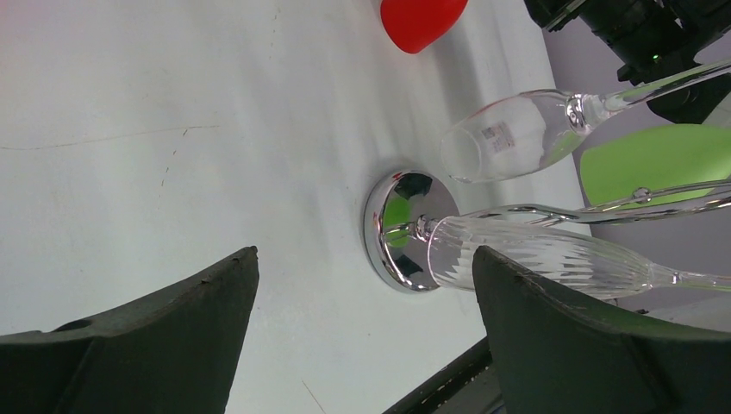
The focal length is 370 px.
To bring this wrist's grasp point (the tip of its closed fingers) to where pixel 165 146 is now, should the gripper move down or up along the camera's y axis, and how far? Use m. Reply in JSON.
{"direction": "up", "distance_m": 0.067}

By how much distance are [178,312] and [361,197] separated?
0.321 m

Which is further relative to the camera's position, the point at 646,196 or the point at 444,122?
the point at 444,122

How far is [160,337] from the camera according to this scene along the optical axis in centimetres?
7.8

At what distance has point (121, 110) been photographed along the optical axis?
0.274 m

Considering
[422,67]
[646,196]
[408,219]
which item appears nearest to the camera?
[646,196]

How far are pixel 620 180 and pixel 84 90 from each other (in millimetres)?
438

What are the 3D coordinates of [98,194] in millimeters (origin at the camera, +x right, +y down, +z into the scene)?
(-189, -9, 258)

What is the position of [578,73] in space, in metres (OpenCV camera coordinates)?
(0.434, -0.275, 0.758)

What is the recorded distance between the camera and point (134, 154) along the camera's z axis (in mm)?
275

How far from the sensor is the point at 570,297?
0.091 meters

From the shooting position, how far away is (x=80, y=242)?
0.813ft

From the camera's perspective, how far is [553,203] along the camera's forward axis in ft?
2.242

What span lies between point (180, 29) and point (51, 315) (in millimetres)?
234

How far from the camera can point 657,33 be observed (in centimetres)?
38.8

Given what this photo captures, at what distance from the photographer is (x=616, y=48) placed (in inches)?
16.09

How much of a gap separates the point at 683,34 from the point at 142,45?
1.698 ft

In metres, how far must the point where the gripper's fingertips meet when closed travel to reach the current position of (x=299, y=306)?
0.213

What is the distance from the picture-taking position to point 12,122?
23.5cm

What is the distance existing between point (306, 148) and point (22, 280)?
23.3 cm

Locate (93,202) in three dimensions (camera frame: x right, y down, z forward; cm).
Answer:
(-19.1, -0.4, 25.5)

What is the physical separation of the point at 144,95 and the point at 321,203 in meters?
0.175

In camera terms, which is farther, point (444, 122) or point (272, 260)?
point (444, 122)

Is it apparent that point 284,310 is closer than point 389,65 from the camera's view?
Yes

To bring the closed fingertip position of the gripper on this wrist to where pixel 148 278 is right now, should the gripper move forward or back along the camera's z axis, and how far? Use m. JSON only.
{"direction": "forward", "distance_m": 0.120}

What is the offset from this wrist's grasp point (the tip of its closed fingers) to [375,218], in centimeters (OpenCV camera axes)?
(0.9, -0.7, 24.6)

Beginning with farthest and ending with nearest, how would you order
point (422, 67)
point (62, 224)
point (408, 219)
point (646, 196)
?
point (422, 67)
point (408, 219)
point (646, 196)
point (62, 224)
